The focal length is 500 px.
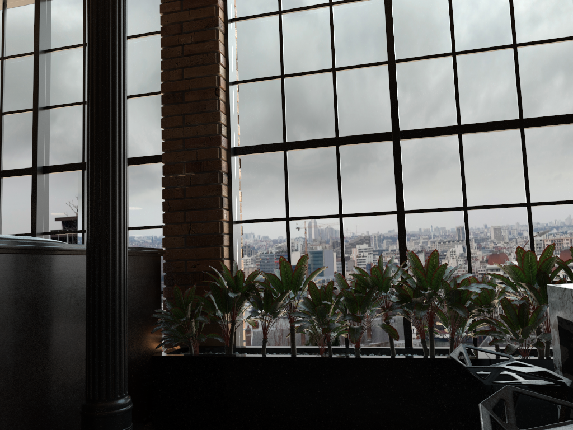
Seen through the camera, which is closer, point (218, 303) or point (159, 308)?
point (218, 303)

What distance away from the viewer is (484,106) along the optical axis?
11.0ft

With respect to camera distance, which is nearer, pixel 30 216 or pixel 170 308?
pixel 170 308

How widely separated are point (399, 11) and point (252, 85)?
1191 millimetres

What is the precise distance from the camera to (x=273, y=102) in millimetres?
3729

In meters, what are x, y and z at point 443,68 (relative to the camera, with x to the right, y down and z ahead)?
(1.09, -1.01, 3.44)

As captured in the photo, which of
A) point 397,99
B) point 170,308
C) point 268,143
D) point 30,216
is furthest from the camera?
point 30,216

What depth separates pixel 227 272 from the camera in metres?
3.16

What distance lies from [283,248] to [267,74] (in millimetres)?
1319

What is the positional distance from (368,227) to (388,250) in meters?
0.21

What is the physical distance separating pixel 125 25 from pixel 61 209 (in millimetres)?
1994

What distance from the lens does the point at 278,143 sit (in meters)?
3.67

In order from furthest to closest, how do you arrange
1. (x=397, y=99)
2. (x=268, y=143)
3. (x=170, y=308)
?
(x=268, y=143) > (x=397, y=99) > (x=170, y=308)

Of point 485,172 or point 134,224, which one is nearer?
point 485,172

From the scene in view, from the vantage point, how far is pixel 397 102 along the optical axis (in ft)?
11.2

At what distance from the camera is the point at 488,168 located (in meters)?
3.31

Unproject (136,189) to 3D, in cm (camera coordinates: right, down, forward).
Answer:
(-120, -20, 395)

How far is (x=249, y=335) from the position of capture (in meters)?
3.61

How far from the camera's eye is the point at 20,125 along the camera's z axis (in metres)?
4.29

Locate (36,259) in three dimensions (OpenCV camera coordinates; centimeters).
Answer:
(-120, 21, 239)

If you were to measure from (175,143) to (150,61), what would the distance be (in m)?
0.85

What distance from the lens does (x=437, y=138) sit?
3.41 m

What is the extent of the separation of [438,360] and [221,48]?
2618 mm
